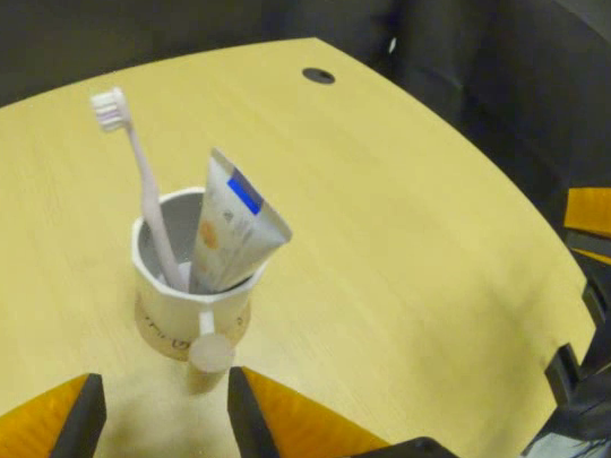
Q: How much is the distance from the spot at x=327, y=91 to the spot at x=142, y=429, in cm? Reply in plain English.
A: The distance of the spot at x=327, y=91 from the spot at x=142, y=429 is about 57.6 centimeters.
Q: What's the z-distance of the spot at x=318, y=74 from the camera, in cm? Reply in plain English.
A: From where the picture was taken, the spot at x=318, y=74 is about 60.8 centimeters away.
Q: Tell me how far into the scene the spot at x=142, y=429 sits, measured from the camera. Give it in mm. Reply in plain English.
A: The z-distance from the camera to the spot at x=142, y=429 is 222 millimeters.
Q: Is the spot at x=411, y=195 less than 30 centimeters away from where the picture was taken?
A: No
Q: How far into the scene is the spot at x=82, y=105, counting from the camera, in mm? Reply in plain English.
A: From the lens, the spot at x=82, y=105 is about 412 millimeters away.
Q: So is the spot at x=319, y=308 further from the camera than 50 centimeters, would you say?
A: No
